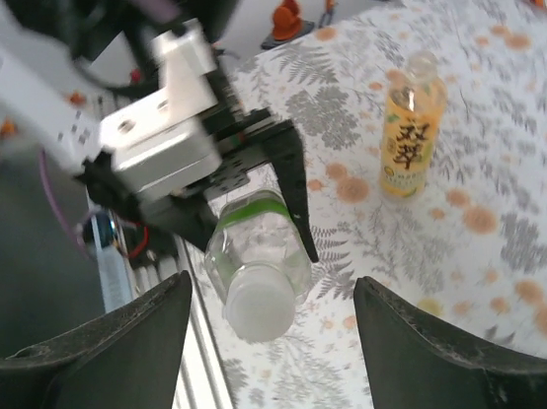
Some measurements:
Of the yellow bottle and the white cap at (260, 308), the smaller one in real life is the white cap.
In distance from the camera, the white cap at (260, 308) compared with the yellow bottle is closer.
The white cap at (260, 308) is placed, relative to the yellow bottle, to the left in this shot.
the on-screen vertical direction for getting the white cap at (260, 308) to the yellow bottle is up
